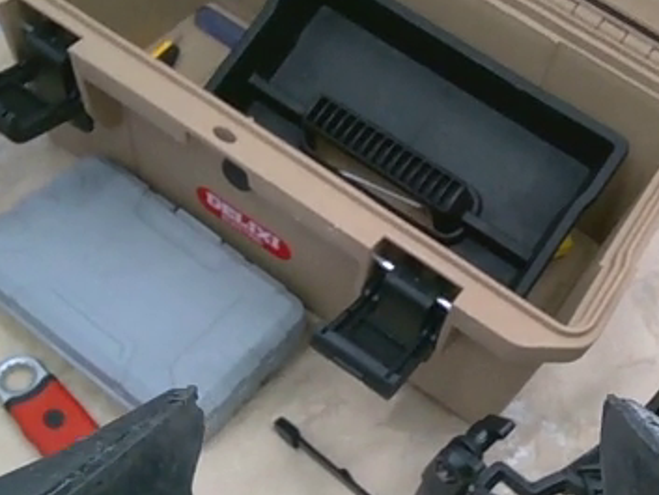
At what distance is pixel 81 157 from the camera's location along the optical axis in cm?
63.4

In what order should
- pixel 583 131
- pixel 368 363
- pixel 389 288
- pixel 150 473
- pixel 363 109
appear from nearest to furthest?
pixel 150 473
pixel 368 363
pixel 389 288
pixel 583 131
pixel 363 109

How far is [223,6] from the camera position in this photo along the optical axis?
72.3cm

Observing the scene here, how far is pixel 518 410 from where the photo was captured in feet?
1.825

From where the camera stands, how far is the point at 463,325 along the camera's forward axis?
0.406 meters

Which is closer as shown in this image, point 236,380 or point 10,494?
point 10,494

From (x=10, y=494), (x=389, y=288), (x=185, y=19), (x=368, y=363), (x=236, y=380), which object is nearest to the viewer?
(x=10, y=494)

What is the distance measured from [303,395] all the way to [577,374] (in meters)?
0.203

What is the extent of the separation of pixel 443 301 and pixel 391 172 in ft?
0.546

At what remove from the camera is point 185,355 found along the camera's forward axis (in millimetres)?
509

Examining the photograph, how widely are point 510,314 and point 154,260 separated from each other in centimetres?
25.2

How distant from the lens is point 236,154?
1.439ft

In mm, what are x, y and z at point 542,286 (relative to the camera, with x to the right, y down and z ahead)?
(164, 30, 599)

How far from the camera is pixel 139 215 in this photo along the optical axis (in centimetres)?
56.3

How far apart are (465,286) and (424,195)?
15.3 centimetres

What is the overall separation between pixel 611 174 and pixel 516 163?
0.076 meters

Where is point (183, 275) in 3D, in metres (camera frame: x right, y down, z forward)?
(-0.092, 0.019, 0.540)

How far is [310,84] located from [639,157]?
25.5 centimetres

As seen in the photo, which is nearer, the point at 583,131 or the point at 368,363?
the point at 368,363

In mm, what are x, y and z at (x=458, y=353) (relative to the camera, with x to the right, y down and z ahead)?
(78, 64, 476)

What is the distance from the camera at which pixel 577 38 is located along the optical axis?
525 millimetres

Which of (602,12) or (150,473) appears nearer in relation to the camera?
(150,473)

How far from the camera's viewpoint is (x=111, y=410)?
534 millimetres
